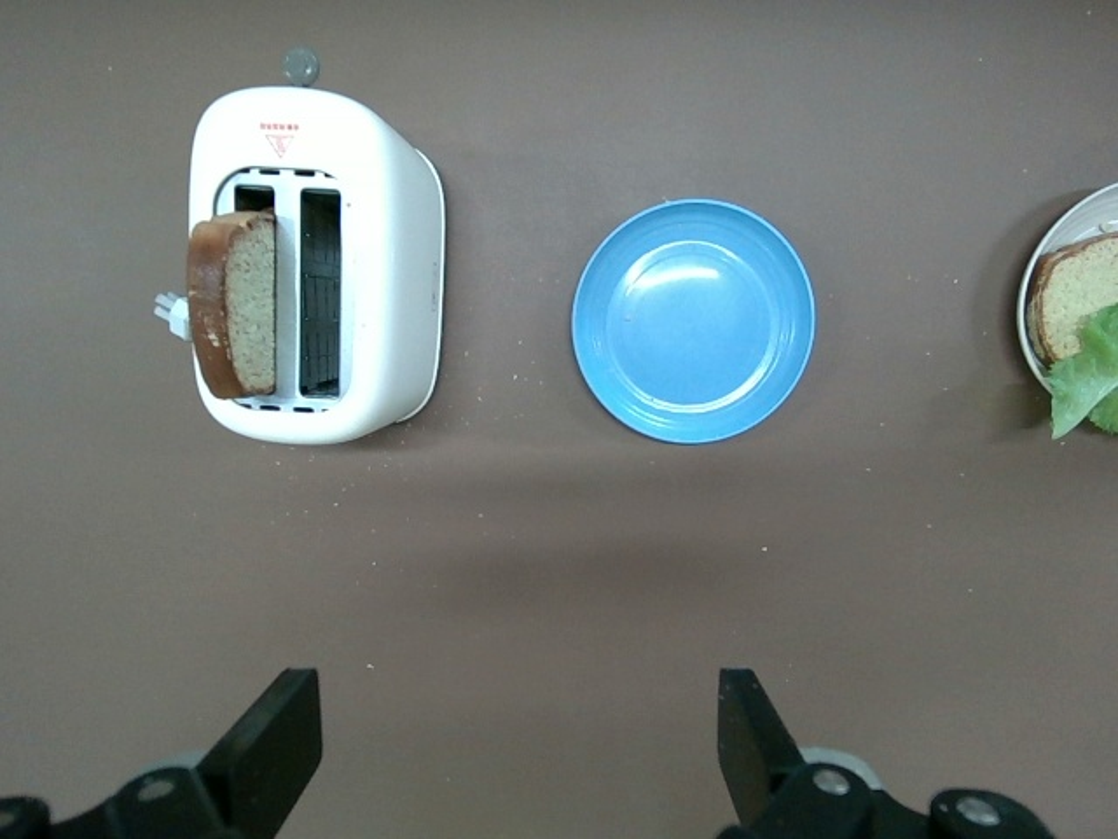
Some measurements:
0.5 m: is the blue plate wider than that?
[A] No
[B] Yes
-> [A] No
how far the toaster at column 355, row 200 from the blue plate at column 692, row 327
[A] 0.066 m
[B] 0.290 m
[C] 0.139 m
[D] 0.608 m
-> [B] 0.290 m
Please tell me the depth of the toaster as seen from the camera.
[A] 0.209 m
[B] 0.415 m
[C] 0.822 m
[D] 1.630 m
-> [B] 0.415 m
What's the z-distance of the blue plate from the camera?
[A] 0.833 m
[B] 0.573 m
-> [B] 0.573 m
